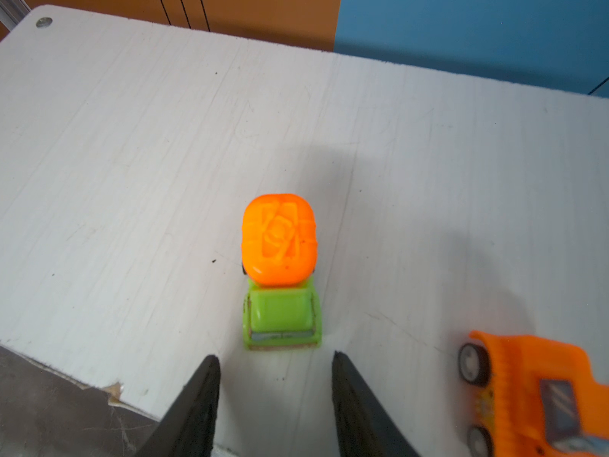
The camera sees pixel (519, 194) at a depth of 5.2 inches.
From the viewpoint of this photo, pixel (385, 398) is 3.9 inches away.
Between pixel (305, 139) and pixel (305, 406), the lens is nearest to pixel (305, 406).
